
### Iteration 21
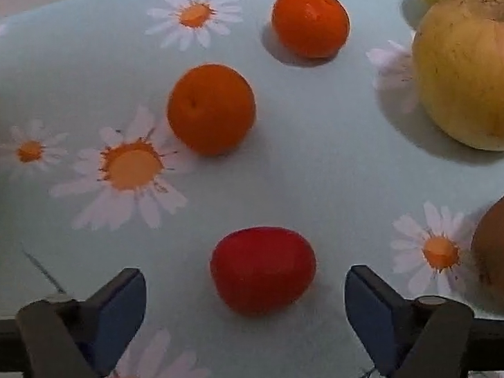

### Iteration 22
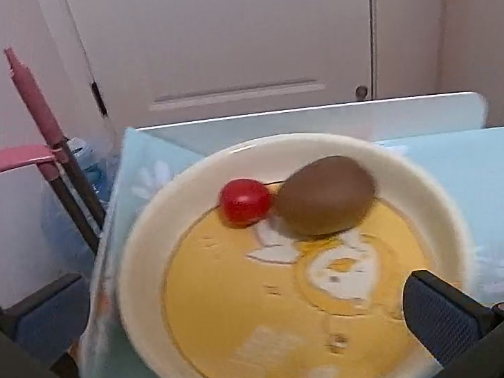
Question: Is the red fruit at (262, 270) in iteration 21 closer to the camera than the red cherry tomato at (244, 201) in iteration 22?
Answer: yes

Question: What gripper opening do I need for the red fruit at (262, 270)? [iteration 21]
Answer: 36 millimetres

